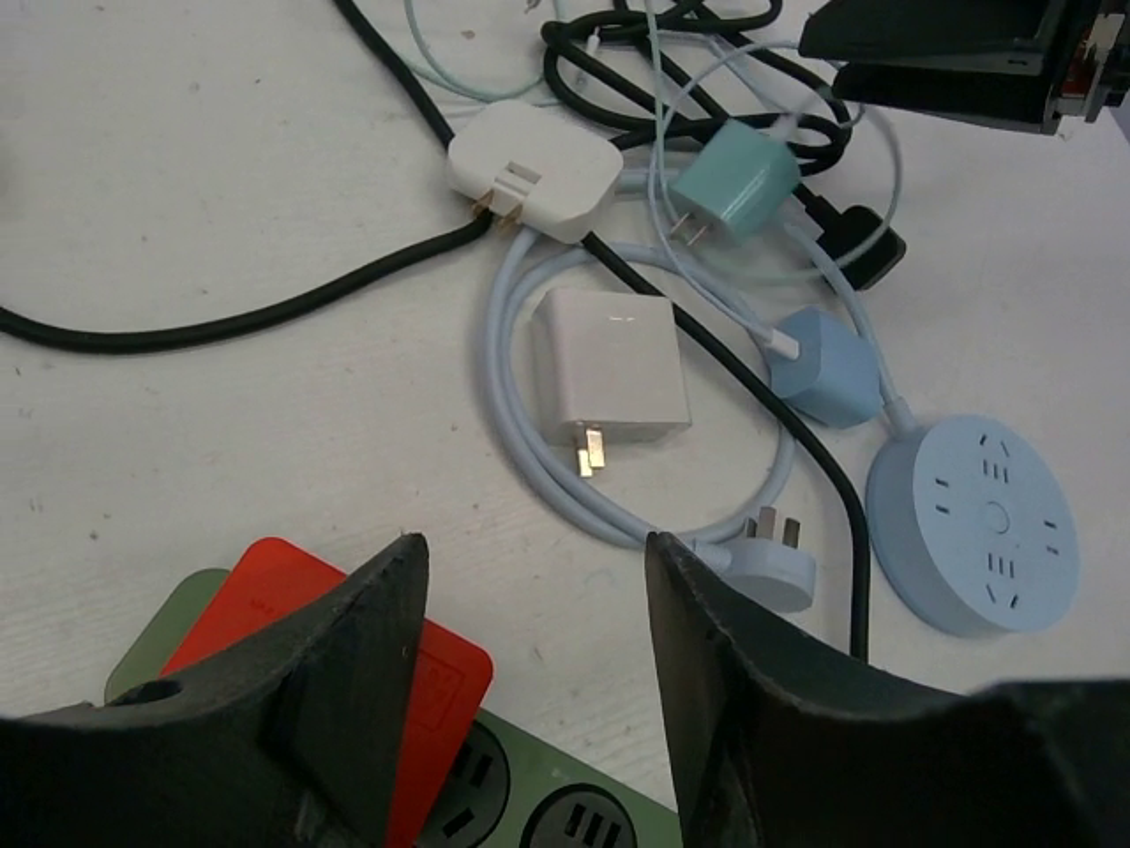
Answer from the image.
gripper aperture needed for the white plug at [527, 166], in centimeters? Roughly is fine.
approx. 7 cm

Tell me which of the white plug at [527, 166] and the green power strip at [516, 794] is more distant from the lens.
the white plug

